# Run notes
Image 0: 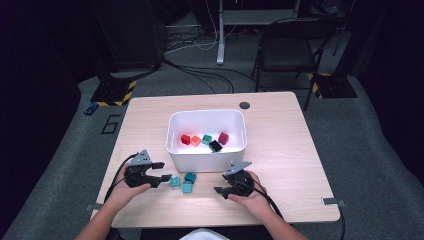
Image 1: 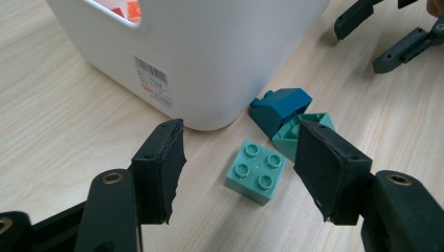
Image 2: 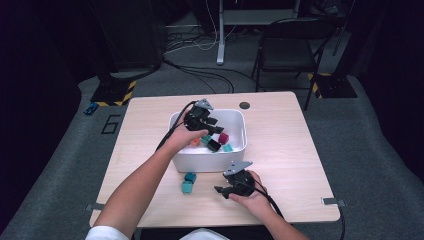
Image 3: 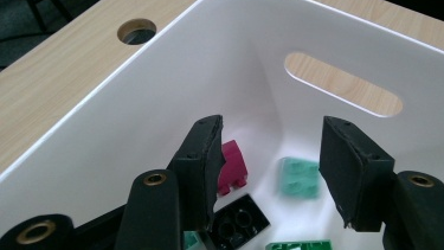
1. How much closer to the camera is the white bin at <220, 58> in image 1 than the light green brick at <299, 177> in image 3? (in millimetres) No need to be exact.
126 millimeters
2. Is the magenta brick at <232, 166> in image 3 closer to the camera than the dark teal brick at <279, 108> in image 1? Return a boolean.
false
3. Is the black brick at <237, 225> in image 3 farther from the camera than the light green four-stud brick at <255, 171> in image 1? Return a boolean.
true
